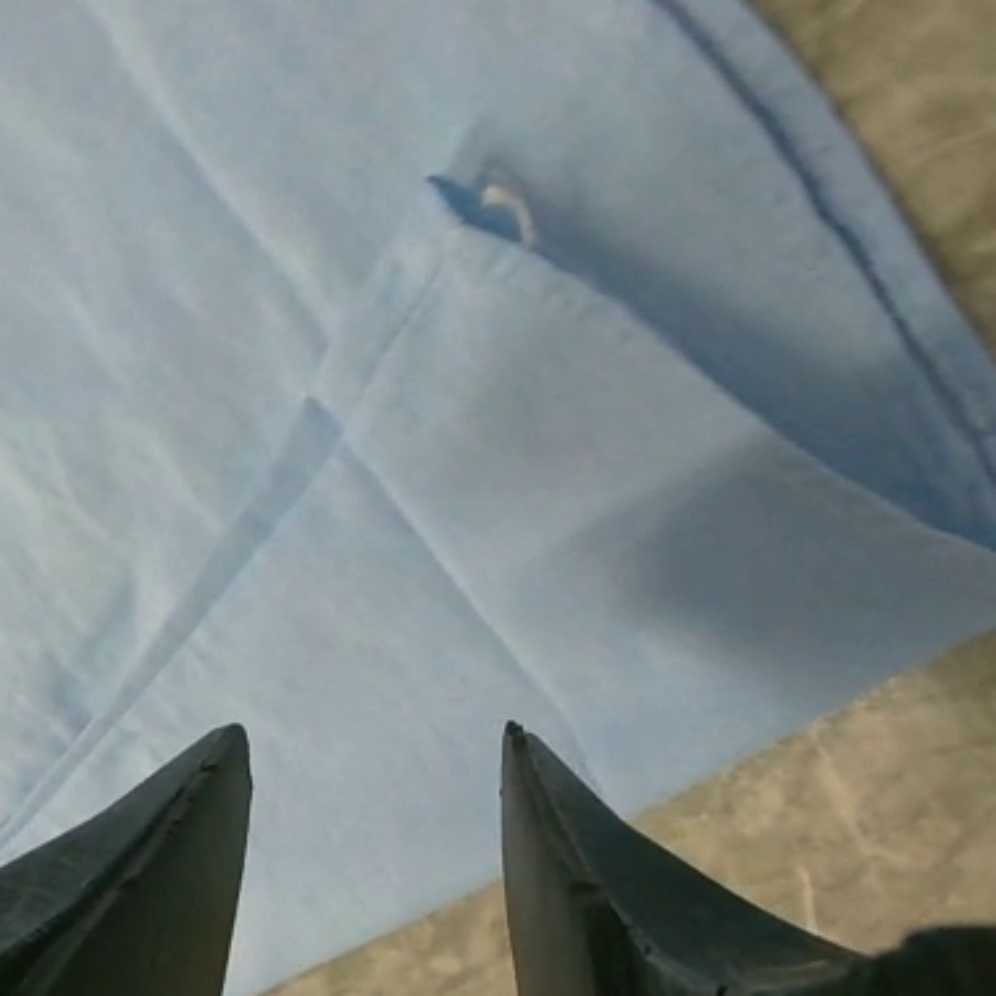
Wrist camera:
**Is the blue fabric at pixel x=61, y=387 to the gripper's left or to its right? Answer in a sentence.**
Measured against the claw, the blue fabric at pixel x=61, y=387 lies left.

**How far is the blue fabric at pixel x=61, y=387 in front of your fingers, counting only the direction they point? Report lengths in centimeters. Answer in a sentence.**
Counting only the direction the gripper points, the blue fabric at pixel x=61, y=387 is ahead of the jaw tips by 10.4cm.

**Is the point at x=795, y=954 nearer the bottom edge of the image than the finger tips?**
Yes.

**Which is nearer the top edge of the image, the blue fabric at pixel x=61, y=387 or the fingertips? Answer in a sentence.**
The blue fabric at pixel x=61, y=387 is closer to the top edge than the fingertips.

